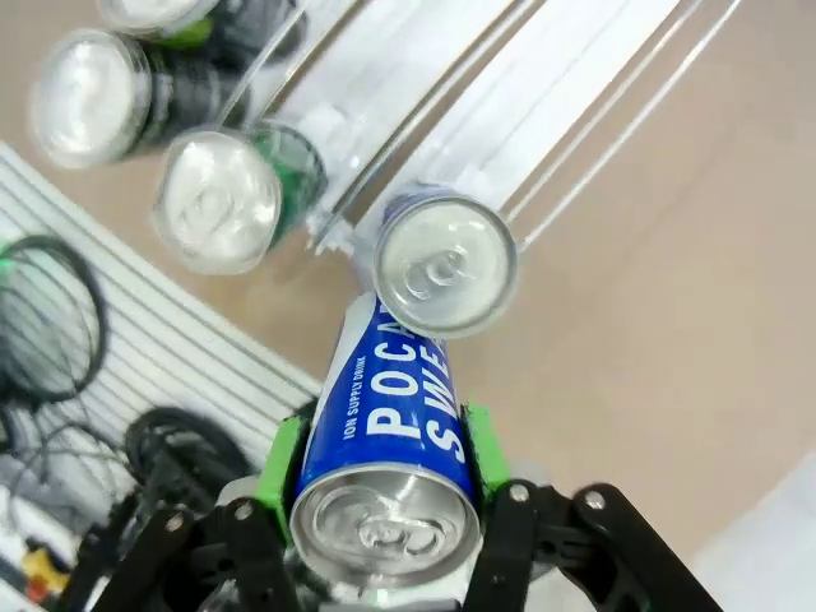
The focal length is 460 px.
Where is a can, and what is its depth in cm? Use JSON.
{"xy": [384, 515], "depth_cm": 10.9}
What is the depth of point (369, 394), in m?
0.129
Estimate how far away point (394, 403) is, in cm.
12.5
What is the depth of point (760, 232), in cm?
29.3
